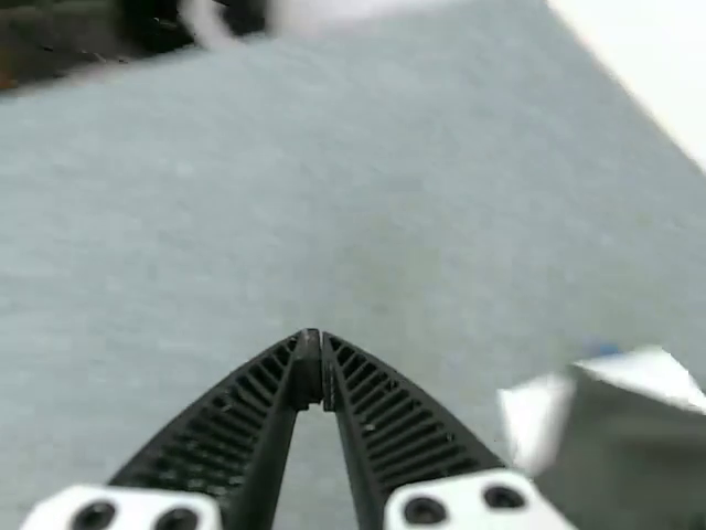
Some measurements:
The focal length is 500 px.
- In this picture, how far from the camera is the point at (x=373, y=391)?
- 10.3 cm or so.
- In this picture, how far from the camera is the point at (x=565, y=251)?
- 42.7 cm or so.
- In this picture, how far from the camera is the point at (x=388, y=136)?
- 45.3 cm or so.
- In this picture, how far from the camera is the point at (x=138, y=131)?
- 41.4 cm or so.
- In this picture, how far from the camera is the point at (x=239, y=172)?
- 41.0 cm or so.
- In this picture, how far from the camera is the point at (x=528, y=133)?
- 48.3 cm or so.
